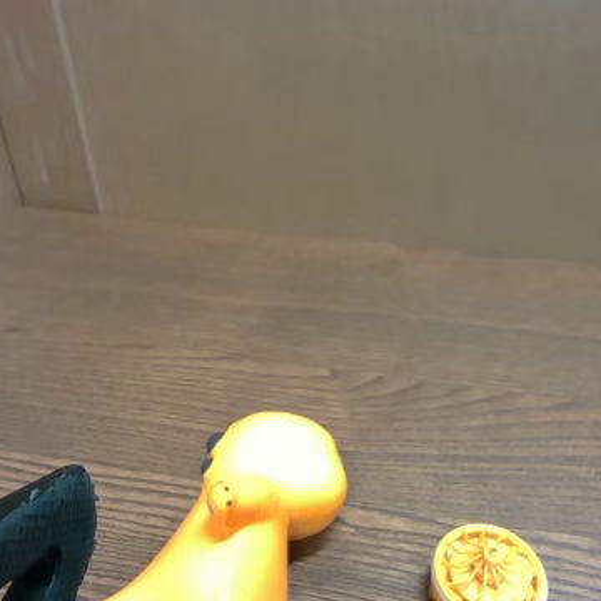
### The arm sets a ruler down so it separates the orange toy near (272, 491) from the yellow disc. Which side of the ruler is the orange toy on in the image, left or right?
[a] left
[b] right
a

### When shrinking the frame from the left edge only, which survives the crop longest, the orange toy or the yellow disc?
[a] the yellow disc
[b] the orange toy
a

